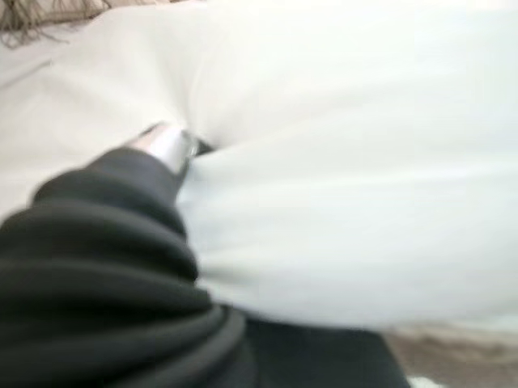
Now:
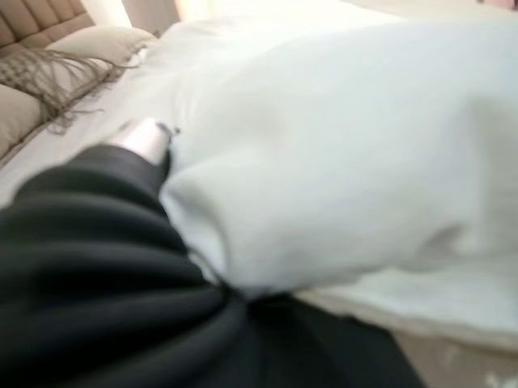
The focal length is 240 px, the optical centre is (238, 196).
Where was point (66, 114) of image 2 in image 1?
[30, 32]
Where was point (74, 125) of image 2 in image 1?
[31, 46]
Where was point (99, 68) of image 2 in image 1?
[91, 3]
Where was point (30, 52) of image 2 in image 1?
out of view
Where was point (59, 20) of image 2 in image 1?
out of view
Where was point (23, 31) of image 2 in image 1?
out of view
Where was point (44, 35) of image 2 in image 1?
out of view
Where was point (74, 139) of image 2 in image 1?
[20, 61]
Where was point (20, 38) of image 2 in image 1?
out of view
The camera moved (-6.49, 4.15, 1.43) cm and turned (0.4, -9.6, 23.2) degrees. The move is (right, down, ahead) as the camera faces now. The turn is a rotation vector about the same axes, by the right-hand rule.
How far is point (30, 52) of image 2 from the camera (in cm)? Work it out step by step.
In image 1: out of view, so can't triangulate
Estimated depth ≈ 85.3 cm
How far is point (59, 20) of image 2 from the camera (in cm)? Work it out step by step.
In image 1: out of view, so can't triangulate
Estimated depth ≈ 123.5 cm
